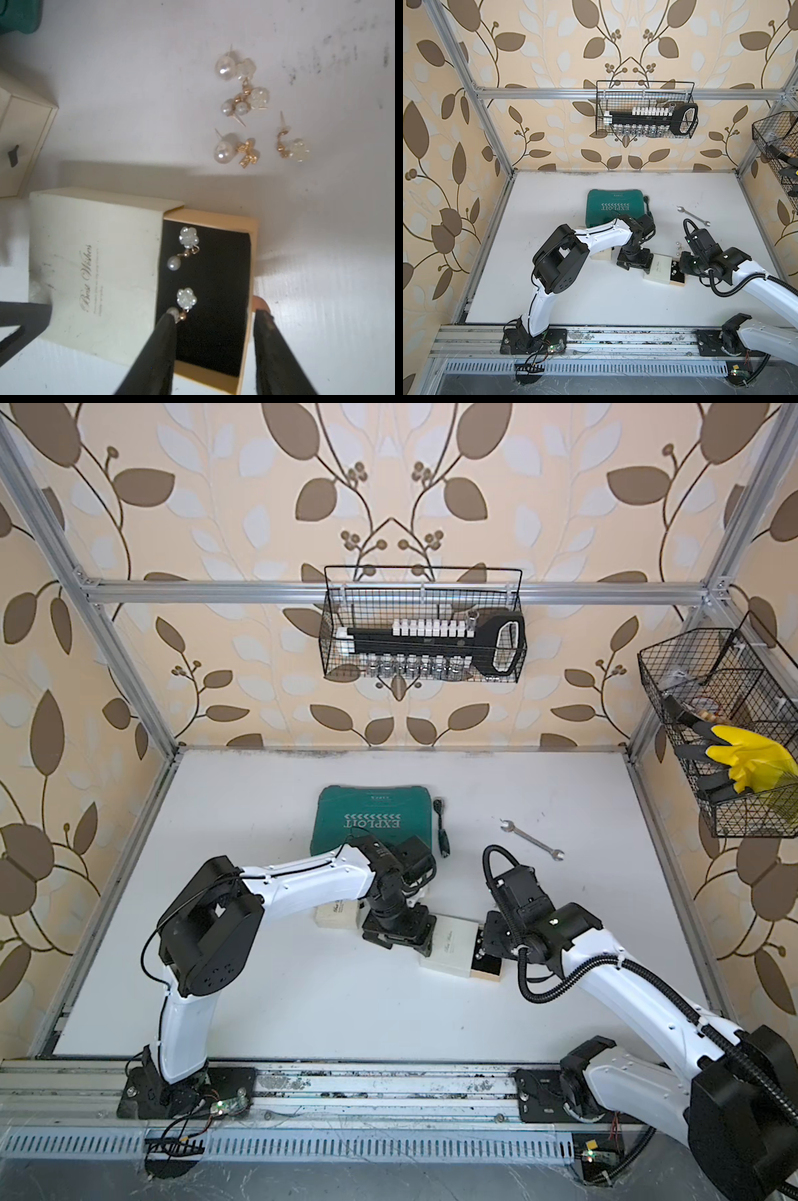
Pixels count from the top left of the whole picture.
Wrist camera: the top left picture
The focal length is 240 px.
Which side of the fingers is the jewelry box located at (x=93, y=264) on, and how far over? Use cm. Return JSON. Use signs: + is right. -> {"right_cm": -6.9}
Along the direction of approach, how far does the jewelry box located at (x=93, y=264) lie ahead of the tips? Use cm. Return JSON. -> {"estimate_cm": 4.8}
